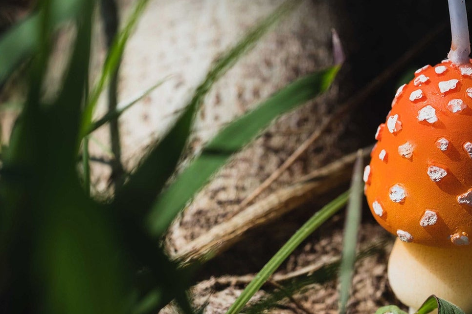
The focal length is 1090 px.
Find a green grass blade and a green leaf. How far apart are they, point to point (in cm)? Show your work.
Green grass blade: at (180, 129), depth ~ 20.6 cm
Green leaf: at (231, 146), depth ~ 21.8 cm
Difference across the image ~ 0.9 cm
Depth difference = 21.8 - 20.6 = 1.2 cm
Straight-line distance = sqrt(difference across the image**2 + depth difference**2) = sqrt(0.9**2 + 1.2**2) = 1.5 cm
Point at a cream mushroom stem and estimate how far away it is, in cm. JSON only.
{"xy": [450, 274], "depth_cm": 24.6}
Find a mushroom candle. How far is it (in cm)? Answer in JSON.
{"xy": [457, 177], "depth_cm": 22.9}
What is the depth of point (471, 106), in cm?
23.1
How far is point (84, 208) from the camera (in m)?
0.174
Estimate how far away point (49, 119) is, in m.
0.182
